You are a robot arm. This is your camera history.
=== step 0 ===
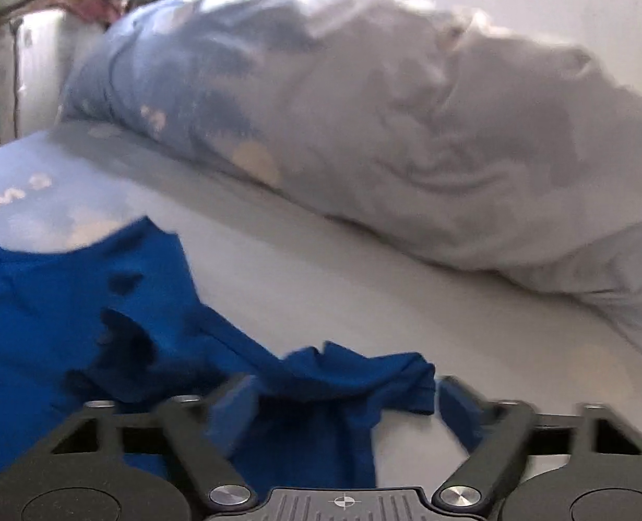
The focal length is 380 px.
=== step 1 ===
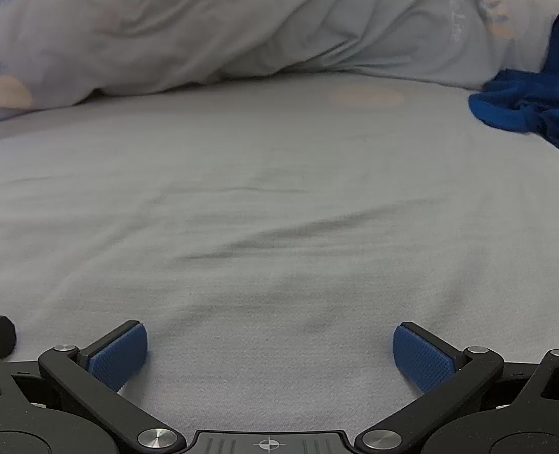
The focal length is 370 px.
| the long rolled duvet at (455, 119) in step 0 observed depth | 403 mm |
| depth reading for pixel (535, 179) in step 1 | 257 mm |
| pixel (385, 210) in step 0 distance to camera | 444 mm |
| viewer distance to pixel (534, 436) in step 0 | 75 mm |
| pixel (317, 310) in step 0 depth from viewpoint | 376 mm |
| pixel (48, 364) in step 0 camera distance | 258 mm |
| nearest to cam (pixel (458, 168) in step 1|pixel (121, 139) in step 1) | Pixel (458, 168) in step 1 |
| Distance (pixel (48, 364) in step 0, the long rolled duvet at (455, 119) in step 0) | 463 mm |
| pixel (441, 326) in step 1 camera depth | 145 mm |
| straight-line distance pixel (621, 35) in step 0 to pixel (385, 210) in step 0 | 845 mm |
